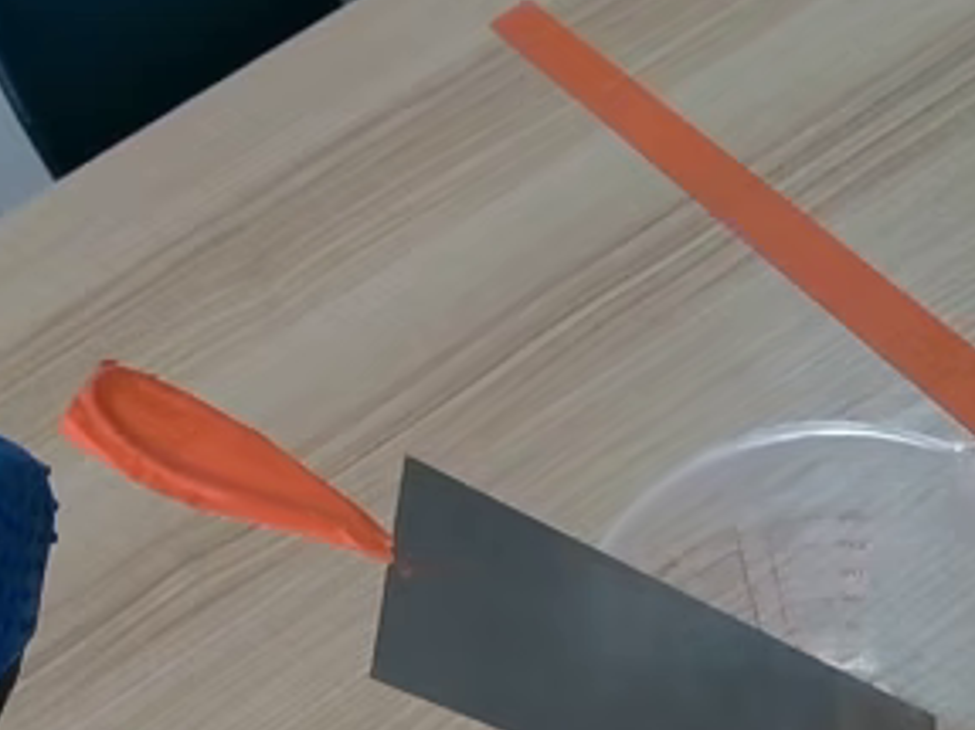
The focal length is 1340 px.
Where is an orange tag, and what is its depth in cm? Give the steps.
Pixel: (219, 453)
Endpoints: (76, 395), (389, 552)
Apparent span = √((389 - 76)² + (552 - 395)²) = 350 px
Real span ≈ 5.7 cm
Depth = focal length × real span / apparent span = 1340 × 5.7 / 350 = 21.8 cm
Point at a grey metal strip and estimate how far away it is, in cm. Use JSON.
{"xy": [650, 694], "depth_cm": 25.2}
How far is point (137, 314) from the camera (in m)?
0.481
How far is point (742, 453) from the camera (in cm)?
26.4
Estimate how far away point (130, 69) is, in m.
0.624
